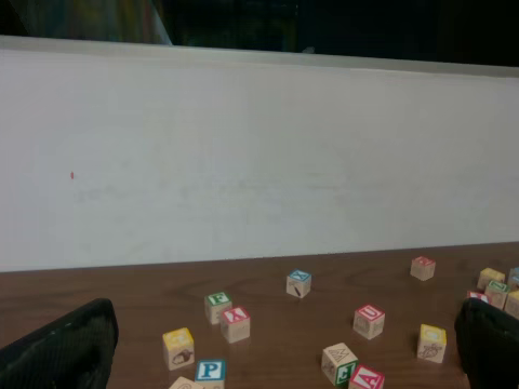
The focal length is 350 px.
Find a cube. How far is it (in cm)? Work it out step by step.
Position in the image: (178, 341)
Edge pixels: (173, 330), (184, 365)
Size in the image = sqrt((184 - 173)^2 + (365 - 330)^2) = 37 px
True size ≈ 4.2 cm
Depth = focal length * true size / size in the image = 350 * 4.2 / 37 = 39.7 cm
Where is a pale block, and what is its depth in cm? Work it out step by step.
Position in the image: (234, 317)
Edge pixels: (235, 307), (235, 340)
Size in the image = 340 - 307 = 33 px
True size ≈ 4.2 cm
Depth = focal length * true size / size in the image = 350 * 4.2 / 33 = 44.5 cm
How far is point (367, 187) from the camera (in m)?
0.689
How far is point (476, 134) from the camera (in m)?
0.706
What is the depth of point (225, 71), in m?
0.576
